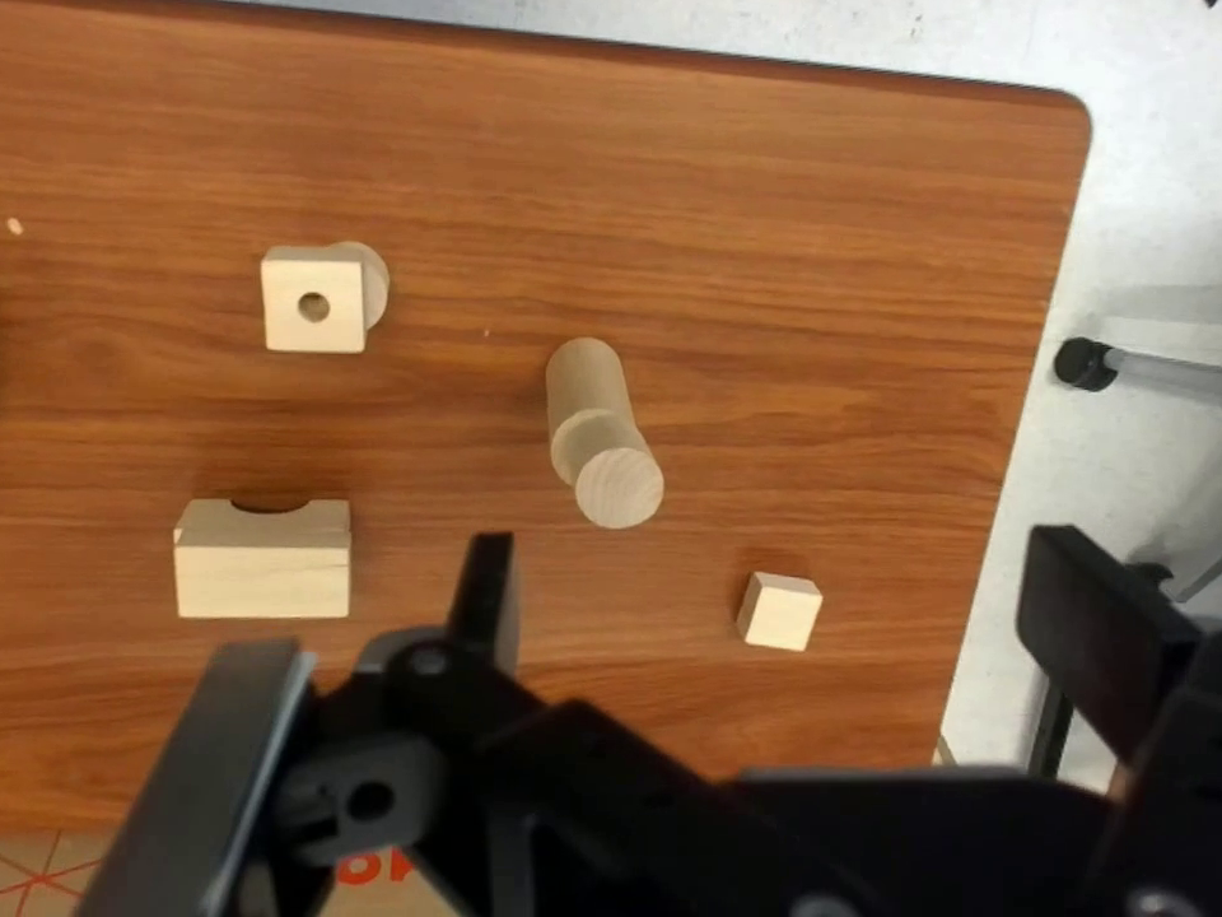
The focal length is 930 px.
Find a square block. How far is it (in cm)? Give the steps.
Pixel: (777, 615)
Opposite edges: (743, 603), (815, 621)
Apparent span = sqrt((815 - 743)^2 + (621 - 603)^2) = 74 px
Physical span ≈ 3.3 cm
Depth = focal length * physical span / apparent span = 930 * 3.3 / 74 = 41.5 cm
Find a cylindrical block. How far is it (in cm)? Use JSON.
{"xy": [601, 456], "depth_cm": 28.5}
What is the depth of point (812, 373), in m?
0.398
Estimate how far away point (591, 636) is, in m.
0.429
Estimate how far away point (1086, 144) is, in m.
0.378
